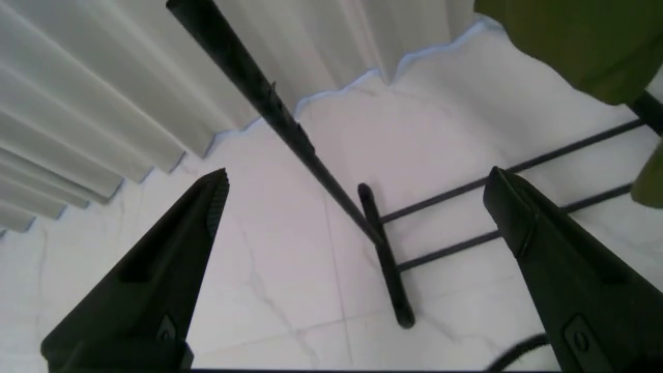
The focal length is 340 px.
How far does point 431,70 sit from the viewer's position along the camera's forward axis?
3.708 feet

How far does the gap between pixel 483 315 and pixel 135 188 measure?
1.399m

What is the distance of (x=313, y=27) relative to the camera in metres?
1.042

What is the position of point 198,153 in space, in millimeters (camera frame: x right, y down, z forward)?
(-510, -138, 1323)

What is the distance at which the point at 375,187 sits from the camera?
3.293 ft

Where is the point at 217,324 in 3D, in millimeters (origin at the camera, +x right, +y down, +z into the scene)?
(-329, 404, 994)

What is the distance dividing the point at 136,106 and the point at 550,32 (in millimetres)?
1143

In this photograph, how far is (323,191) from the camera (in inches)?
42.14

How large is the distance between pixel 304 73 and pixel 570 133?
2.717 feet

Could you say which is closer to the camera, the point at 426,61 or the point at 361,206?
the point at 361,206

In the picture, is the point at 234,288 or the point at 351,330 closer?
the point at 351,330

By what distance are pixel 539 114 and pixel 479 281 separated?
490 mm

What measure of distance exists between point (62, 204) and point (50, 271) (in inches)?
12.01

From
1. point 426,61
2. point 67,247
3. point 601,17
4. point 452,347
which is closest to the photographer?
point 601,17

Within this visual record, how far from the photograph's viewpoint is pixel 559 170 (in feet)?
2.678

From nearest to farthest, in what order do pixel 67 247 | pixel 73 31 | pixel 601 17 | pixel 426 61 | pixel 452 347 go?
pixel 601 17
pixel 452 347
pixel 73 31
pixel 426 61
pixel 67 247

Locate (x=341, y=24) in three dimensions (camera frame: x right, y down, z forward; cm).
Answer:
(4.2, -51.9, 105.5)

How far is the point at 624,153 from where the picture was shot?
30.61 inches

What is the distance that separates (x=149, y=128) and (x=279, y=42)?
0.577 m

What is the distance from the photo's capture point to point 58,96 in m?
1.037

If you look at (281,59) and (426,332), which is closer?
(426,332)

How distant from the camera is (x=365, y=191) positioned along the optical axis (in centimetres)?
97.5

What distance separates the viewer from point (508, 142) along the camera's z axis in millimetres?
904
